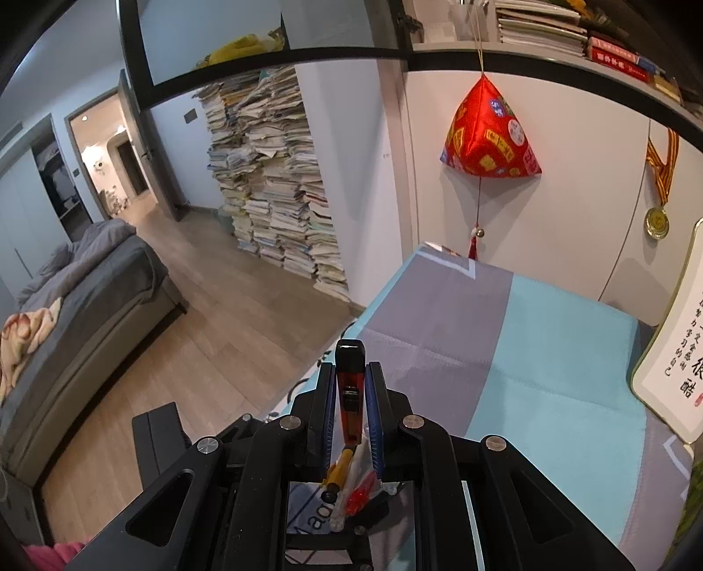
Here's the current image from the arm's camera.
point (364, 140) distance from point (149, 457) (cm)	62
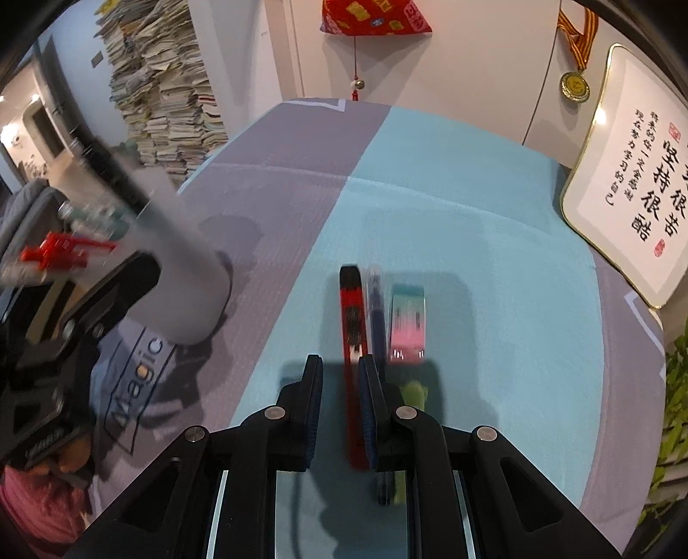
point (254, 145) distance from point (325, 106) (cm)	13
